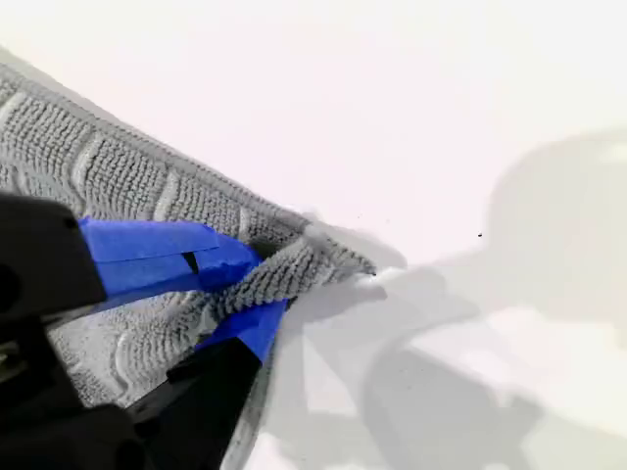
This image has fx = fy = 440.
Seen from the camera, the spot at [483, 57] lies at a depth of 11.8 centimeters.
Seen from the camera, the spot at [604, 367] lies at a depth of 13.6 centimeters.
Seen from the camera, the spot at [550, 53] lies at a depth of 11.3 centimeters.
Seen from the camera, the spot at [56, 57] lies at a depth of 16.0 centimeters.
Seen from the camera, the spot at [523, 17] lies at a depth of 11.2 centimeters.
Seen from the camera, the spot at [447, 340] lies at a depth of 14.9 centimeters.
